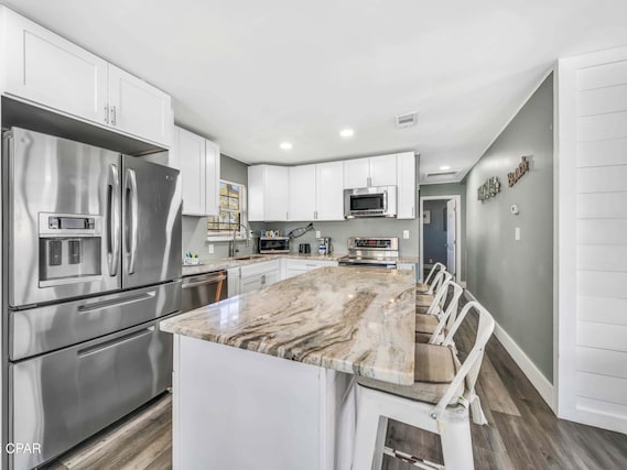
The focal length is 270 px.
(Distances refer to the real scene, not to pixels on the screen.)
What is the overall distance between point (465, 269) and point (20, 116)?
6507mm

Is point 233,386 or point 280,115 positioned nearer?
point 233,386

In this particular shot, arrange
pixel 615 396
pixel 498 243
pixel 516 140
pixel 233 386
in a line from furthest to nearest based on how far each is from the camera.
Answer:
pixel 498 243, pixel 516 140, pixel 615 396, pixel 233 386

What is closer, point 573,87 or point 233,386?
point 233,386

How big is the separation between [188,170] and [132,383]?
1980 mm

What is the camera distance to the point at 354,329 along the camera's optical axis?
3.54 feet

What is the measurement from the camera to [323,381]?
0.91m

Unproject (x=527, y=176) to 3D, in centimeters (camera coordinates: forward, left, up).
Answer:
(231, -183, 50)

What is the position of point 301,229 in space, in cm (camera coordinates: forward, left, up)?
(470, 21, 9)

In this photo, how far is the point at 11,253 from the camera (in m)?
1.29

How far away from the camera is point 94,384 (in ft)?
5.15

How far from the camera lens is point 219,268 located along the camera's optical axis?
9.20ft

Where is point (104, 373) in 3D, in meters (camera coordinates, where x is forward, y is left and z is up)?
(1.62, 1.26, -0.83)

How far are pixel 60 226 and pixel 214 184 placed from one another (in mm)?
1856

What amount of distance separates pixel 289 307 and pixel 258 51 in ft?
5.19

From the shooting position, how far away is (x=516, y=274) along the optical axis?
2.62m

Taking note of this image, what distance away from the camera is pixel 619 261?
1686 millimetres

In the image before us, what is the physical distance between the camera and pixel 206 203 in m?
3.07

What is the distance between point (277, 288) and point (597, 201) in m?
2.15

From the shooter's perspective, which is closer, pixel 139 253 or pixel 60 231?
pixel 60 231

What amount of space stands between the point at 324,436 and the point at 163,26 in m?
2.12

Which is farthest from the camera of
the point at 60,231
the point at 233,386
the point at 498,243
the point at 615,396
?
the point at 498,243

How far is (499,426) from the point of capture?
67.7 inches
